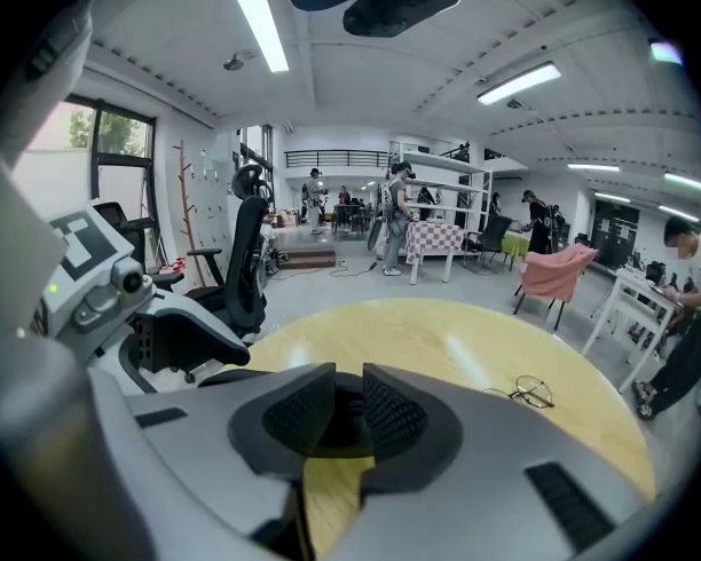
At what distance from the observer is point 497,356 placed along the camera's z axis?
196 mm

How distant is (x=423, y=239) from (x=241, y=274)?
6.001 feet

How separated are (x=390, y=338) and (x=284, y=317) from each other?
156.5 cm

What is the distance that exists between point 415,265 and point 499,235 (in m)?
1.719

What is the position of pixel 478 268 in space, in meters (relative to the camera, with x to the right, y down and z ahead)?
(2.329, -0.219, 2.725)

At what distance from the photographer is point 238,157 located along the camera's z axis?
124.95 inches

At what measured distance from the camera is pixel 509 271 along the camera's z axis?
257.9 cm

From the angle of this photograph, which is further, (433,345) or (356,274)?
(356,274)

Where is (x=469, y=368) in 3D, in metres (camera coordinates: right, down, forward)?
(0.158, 0.117, 0.189)

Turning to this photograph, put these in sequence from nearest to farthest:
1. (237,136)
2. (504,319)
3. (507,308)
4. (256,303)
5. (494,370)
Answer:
(494,370) < (504,319) < (256,303) < (507,308) < (237,136)

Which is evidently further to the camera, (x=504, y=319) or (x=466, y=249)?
(x=466, y=249)

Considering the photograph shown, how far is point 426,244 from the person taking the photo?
1.909 m

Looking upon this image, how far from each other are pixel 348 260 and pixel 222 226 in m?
2.249

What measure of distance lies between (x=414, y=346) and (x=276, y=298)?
1996 millimetres

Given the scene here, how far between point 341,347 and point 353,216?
15.983ft

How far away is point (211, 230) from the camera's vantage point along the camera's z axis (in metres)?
2.088

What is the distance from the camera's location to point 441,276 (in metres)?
2.402

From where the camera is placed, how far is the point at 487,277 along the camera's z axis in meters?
2.348

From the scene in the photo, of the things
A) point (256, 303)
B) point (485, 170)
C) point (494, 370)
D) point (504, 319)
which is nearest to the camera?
point (494, 370)

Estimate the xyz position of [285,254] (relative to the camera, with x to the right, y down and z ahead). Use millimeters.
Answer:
(-1131, -451, 2899)

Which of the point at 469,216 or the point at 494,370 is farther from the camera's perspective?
the point at 469,216

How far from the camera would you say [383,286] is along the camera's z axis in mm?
2133

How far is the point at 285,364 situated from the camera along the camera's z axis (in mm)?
213
